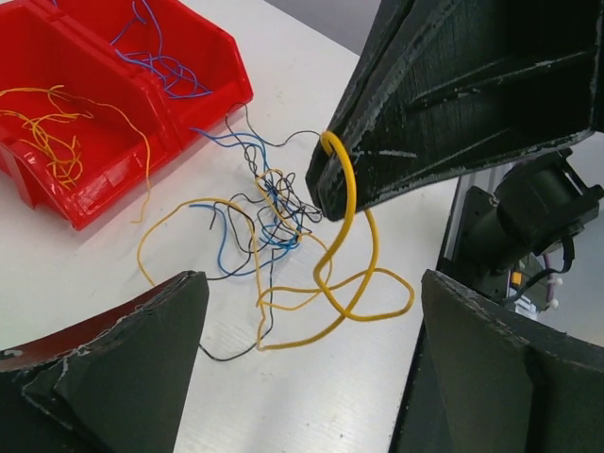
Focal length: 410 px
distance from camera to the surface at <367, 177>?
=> 11.5 cm
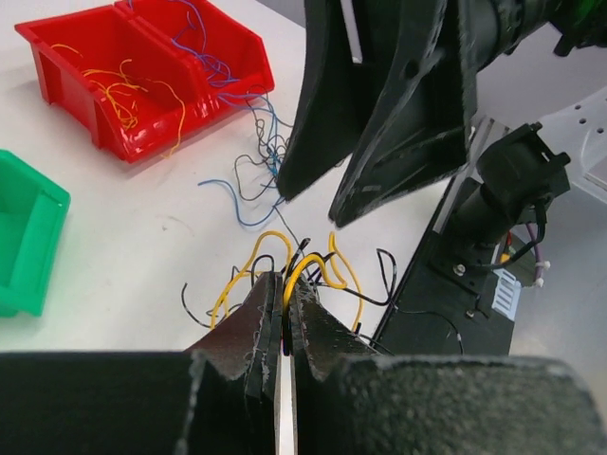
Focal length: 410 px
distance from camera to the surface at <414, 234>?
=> 51.8 cm
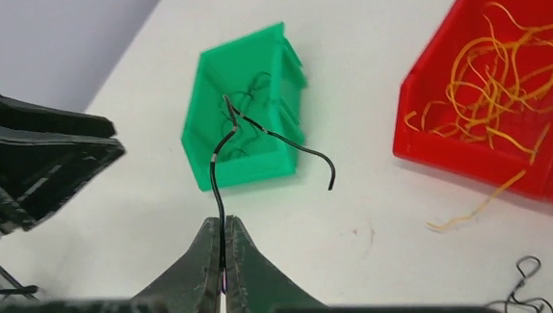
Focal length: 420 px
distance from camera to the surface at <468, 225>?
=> 36.4 cm
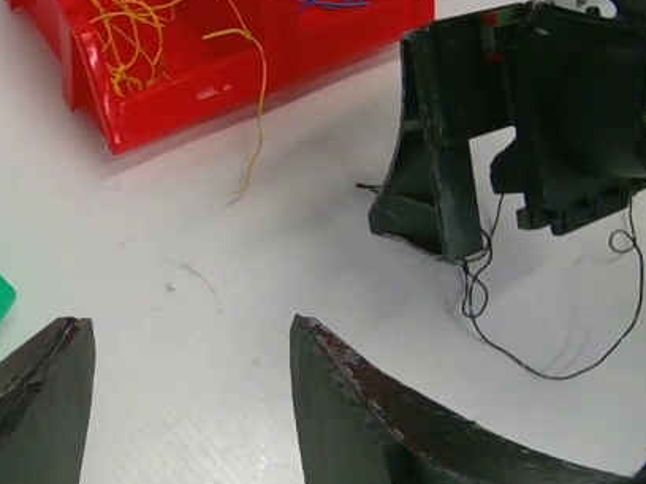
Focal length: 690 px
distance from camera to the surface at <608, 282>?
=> 45.9 cm
